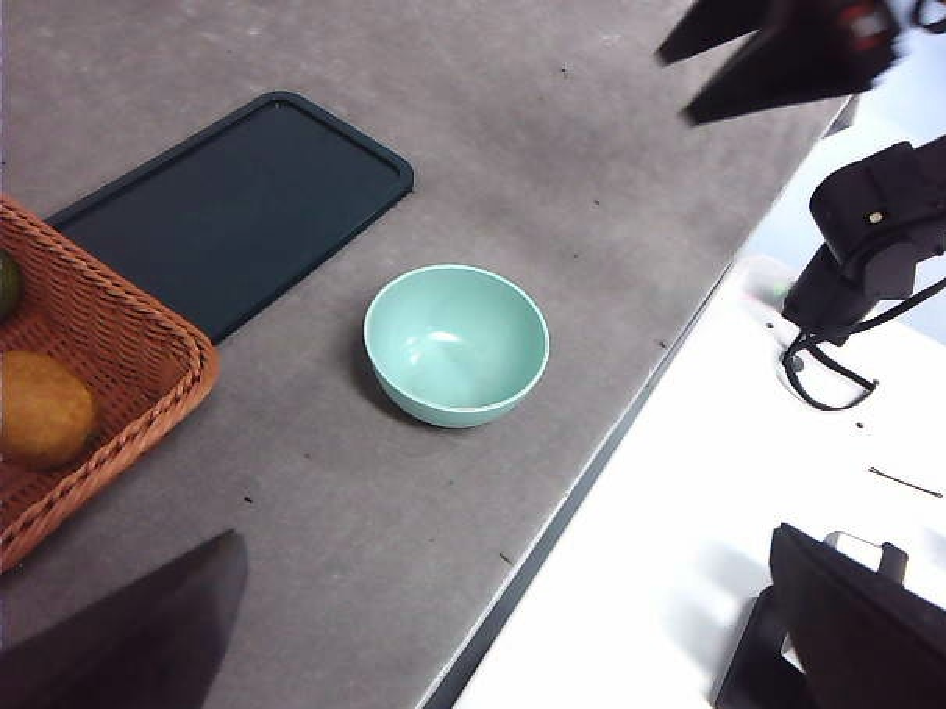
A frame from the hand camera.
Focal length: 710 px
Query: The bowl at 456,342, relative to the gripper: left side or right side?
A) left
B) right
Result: A
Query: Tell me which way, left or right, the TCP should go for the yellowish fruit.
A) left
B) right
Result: A
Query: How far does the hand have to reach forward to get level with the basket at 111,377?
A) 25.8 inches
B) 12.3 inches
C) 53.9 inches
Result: B
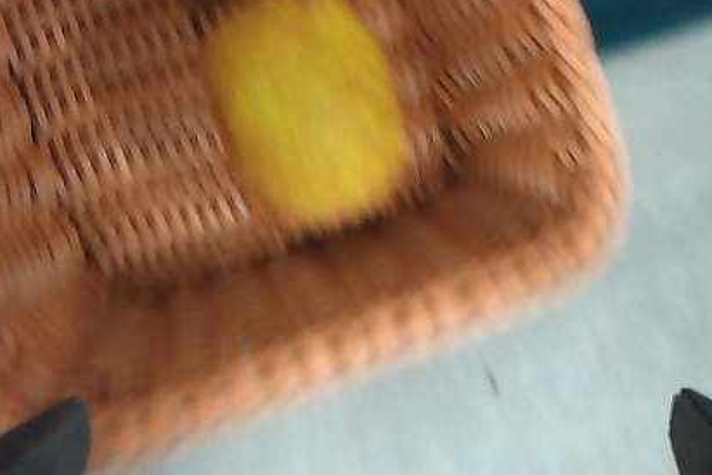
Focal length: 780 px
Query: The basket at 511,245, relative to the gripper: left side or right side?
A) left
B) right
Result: B
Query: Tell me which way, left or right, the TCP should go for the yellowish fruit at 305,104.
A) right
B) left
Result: B
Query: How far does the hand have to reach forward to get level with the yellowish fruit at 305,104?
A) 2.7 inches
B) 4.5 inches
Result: B
